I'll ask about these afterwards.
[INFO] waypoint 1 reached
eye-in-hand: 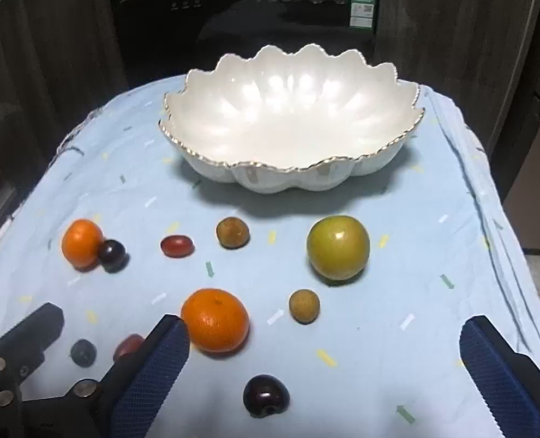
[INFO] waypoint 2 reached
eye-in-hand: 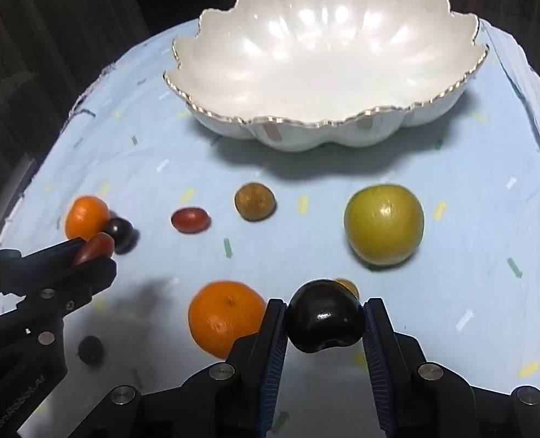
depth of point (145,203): 11 in.
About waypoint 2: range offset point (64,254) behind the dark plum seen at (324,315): 2 in.
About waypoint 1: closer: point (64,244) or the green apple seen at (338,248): The green apple seen at (338,248).
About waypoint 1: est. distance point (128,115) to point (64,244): 11 in.
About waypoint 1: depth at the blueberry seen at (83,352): 9 in.
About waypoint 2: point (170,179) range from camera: 11 in.
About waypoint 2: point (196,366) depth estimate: 8 in.
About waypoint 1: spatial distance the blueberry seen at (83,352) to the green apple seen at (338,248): 8 in.
